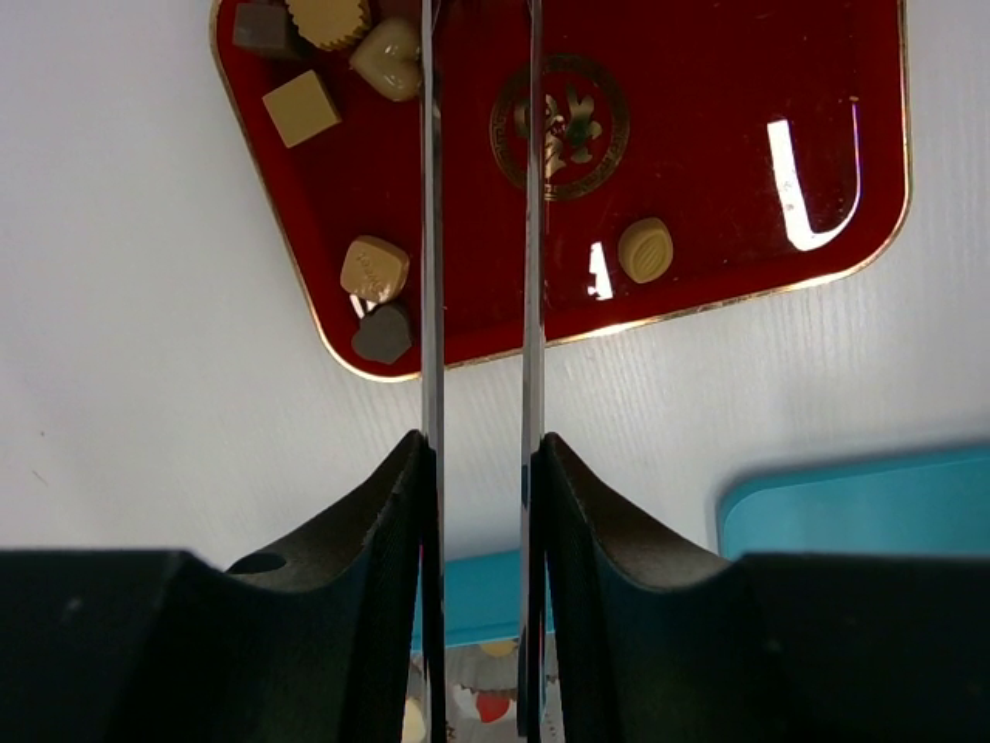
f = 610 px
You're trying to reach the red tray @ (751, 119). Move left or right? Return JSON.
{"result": "right"}

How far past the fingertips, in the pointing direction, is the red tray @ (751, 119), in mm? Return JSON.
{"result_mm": 145}

